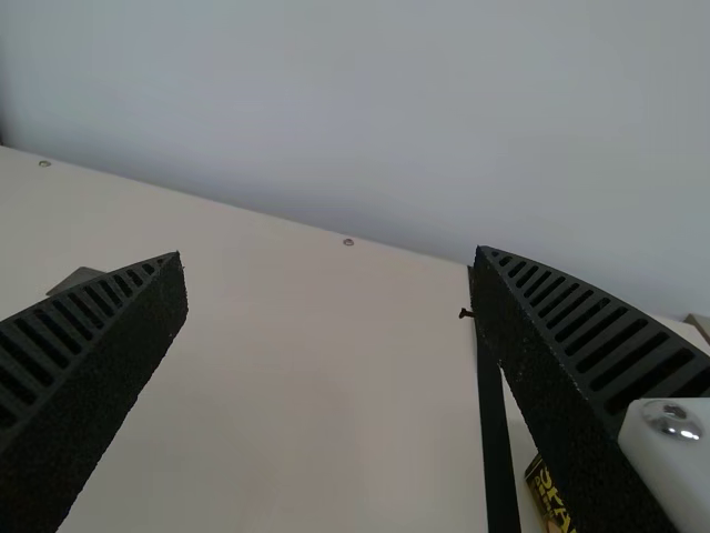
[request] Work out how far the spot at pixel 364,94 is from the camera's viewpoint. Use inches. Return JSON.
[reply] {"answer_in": 21.2}
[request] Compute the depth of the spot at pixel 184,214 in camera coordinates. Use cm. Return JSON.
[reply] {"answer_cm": 54.7}
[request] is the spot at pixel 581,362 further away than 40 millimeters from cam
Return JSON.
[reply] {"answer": true}
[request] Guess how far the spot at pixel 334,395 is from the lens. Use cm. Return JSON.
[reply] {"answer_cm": 36.4}
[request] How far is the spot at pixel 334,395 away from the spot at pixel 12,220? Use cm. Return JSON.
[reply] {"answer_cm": 41.0}
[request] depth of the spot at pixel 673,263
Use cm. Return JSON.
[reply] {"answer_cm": 59.0}
